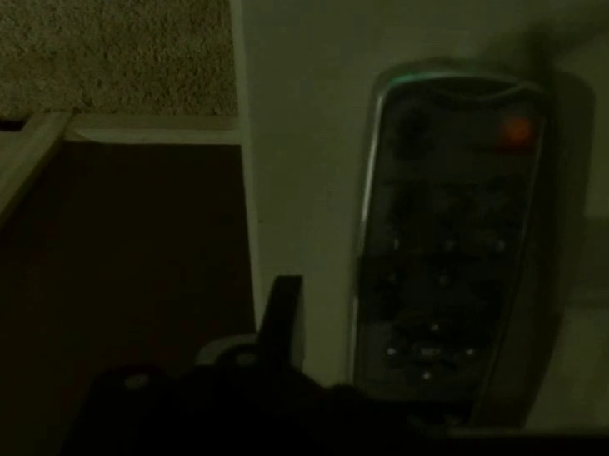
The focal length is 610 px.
what depth is point <495, 33> at -> 14.9 cm
Camera-to-point <349, 67> range? -> 15.4 cm
Quick one: depth of point <592, 166>? -> 16.8 cm
Looking at this photo, is point <537, 382> or point <527, 186> farther from where the picture was taken? -> point <537, 382>
Say which is nearer to the lens: point <318, 348> or point <236, 250>. -> point <318, 348>
